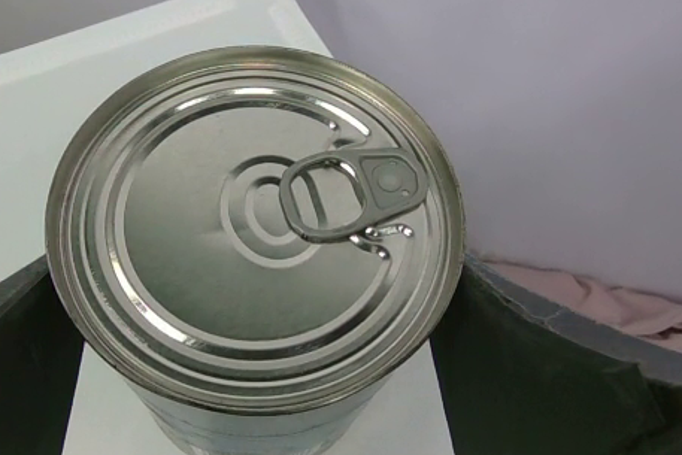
Width-wise, the can comes in at 7.5cm.
The estimated depth of the can from the camera is 10.9cm.
